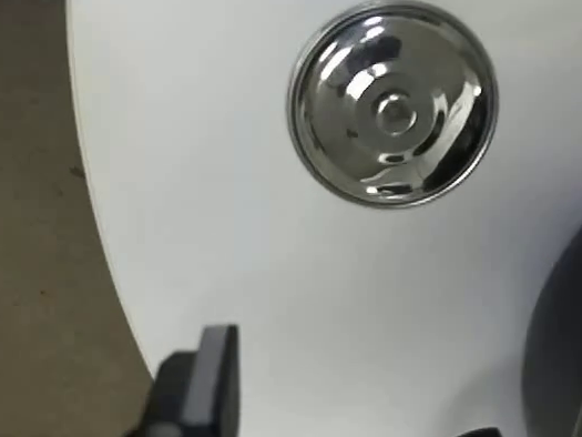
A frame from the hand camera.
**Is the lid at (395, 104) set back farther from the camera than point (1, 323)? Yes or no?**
no

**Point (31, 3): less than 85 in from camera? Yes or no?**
yes

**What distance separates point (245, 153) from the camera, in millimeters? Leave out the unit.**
386

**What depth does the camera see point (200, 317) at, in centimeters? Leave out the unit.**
41.5

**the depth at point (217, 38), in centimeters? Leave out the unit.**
37.0

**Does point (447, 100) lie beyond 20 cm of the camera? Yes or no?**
yes

